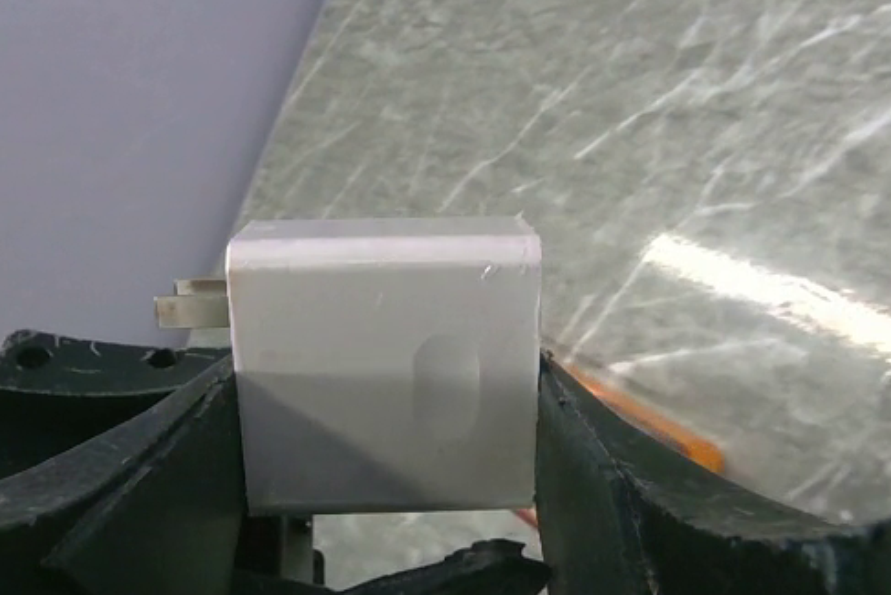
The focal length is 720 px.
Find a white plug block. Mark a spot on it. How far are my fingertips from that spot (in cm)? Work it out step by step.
Where the fingertips would meet: at (390, 375), depth ≈ 14.9 cm
White plug block: at (388, 334), depth ≈ 12.8 cm
Ahead = object depth - fingertip depth = 12.8 - 14.9 = -2.1 cm
Right of the fingertips ≈ 0.1 cm
Down from the fingertips ≈ -1.0 cm
Distance = √(ahead² + right² + down²) = √((-2.1)² + 0.1² + (-1.0)²) = 2.3 cm
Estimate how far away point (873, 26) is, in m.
0.332
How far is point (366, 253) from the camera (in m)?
0.124
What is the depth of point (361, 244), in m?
0.125
